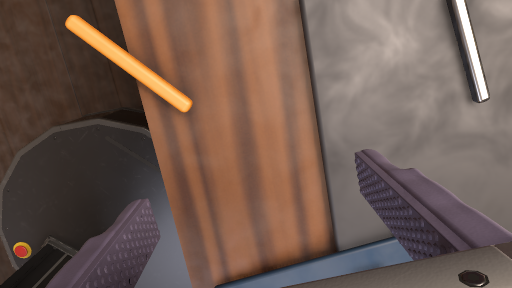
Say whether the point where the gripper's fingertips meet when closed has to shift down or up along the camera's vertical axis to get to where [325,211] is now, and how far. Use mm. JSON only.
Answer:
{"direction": "down", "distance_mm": 42}

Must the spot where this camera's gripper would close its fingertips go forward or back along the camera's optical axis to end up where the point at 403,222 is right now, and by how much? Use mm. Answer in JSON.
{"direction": "back", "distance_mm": 60}

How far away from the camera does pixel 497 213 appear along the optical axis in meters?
0.341

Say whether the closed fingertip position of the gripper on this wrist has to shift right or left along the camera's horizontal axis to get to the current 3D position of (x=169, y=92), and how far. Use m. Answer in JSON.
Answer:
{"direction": "left", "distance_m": 0.078}

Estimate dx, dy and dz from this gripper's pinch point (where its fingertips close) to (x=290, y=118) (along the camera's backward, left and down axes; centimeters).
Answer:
(-14.7, -3.4, -5.2)

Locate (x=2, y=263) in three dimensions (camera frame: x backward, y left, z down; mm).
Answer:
(-1211, 895, 422)

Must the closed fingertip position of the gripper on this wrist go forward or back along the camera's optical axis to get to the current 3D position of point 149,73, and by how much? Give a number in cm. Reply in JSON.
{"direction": "forward", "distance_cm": 12.5}

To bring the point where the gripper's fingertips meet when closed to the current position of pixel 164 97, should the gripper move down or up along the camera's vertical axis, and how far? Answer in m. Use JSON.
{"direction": "up", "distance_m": 0.070}

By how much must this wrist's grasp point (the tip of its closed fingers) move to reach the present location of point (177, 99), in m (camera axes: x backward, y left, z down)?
(-0.129, 0.071, -0.068)

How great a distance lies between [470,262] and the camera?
2.59 inches

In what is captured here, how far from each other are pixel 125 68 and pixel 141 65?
0.047 feet

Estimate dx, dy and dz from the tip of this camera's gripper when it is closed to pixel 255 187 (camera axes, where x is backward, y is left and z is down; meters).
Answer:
(-0.164, 0.000, 0.016)

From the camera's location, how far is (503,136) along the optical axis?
12.66 inches

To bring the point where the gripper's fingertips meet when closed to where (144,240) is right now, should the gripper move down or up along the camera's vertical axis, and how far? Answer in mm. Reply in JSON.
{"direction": "down", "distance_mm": 19}

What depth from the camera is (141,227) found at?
16.6cm

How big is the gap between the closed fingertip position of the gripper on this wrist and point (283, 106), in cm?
16.0

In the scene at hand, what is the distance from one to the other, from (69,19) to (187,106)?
0.407 feet

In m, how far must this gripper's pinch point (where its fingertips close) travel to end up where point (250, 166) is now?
0.159

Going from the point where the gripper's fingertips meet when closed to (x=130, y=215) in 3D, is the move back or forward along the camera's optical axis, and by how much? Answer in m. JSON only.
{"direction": "back", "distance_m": 0.020}
